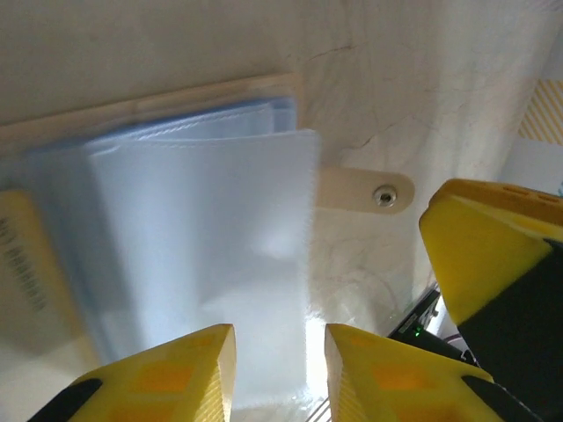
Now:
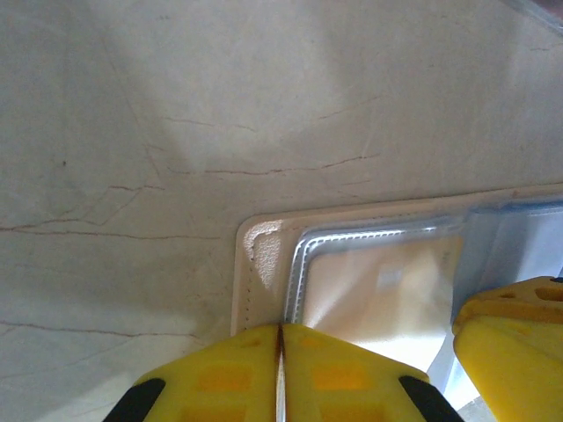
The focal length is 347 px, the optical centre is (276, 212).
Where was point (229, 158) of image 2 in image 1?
out of view
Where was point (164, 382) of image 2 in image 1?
on the gripper
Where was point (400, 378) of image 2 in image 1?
on the gripper
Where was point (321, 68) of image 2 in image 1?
out of view
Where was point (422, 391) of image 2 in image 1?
on the gripper
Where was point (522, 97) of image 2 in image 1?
out of view
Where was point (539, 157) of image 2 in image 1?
[154, 49]
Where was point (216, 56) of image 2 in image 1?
out of view
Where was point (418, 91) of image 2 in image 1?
out of view
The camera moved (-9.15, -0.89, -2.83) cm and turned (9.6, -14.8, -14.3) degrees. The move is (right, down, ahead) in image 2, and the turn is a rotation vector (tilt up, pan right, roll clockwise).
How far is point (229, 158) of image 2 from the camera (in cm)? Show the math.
In image 1: out of view, so can't triangulate
Depth ~ 7.0 cm
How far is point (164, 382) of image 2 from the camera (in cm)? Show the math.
In image 1: it moves with the camera, so can't triangulate
Depth ~ 6.2 cm
